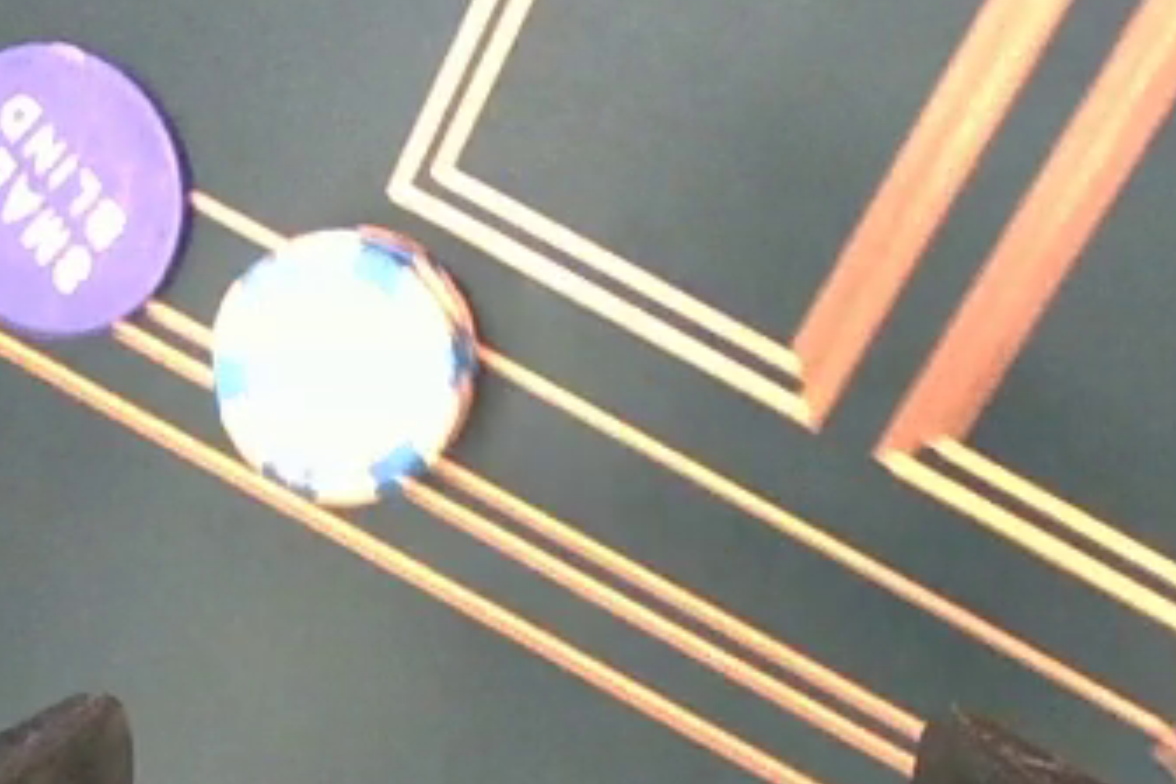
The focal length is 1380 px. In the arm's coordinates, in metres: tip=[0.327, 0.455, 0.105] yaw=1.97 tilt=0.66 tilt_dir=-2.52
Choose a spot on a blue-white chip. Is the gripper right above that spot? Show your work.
Blue-white chip: pixel (341, 334)
Where the gripper would land: (620, 544)
Gap right in the picture ≈ -0.041 m
Gap up in the picture ≈ 0.037 m
Picture right, in the arm's axes = (cos(yaw), sin(yaw)) = (cos(1.97), sin(1.97)) = (-0.389, 0.921)
Picture up, in the arm's axes = (-sin(yaw), cos(yaw)) = (-0.921, -0.389)
Move = gap right · picture right + gap up · picture up = -0.041 · (-0.389, 0.921) + 0.037 · (-0.921, -0.389) = (-0.018, -0.052) m
New position = tip + move = (0.327, 0.455) + (-0.018, -0.052) = (0.309, 0.403) m
Distance to move = √((-0.018)² + (-0.052)²) = 0.055 m
Lined up (within 0.02 m)? 0.055 ≥ 0.02, so no
